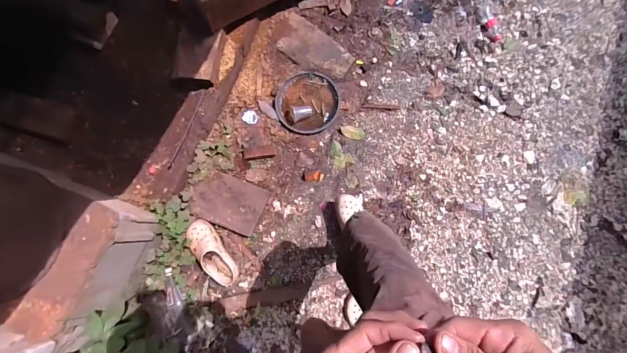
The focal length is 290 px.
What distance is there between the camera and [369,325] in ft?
0.792

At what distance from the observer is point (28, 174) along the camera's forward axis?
0.867 m

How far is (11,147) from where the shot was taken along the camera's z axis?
1.219 m

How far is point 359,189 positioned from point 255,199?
465mm

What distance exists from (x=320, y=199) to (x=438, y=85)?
0.810 m

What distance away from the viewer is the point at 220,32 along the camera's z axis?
49.63 inches

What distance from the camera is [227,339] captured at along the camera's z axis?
1.193 meters

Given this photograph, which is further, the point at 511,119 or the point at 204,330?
the point at 511,119

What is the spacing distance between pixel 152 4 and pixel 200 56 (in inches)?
13.93

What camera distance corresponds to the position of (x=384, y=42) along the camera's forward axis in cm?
146.7

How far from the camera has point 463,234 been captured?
126.4cm

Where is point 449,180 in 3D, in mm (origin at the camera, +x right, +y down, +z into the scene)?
(619, 20, 1328)

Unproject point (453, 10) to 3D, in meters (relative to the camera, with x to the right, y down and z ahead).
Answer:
(0.735, -0.876, 1.535)

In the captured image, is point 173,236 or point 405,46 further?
point 405,46

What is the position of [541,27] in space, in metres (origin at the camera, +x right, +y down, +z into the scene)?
(1.216, -0.792, 1.554)

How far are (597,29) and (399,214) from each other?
1.539 m

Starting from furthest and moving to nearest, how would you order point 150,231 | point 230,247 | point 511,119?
point 511,119, point 230,247, point 150,231

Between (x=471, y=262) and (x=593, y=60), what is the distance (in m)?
1.305

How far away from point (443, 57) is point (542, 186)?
765 mm

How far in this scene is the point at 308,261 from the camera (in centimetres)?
125.5

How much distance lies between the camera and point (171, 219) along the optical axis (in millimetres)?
1175

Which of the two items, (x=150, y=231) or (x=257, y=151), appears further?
(x=257, y=151)

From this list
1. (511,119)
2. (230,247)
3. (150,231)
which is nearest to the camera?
(150,231)
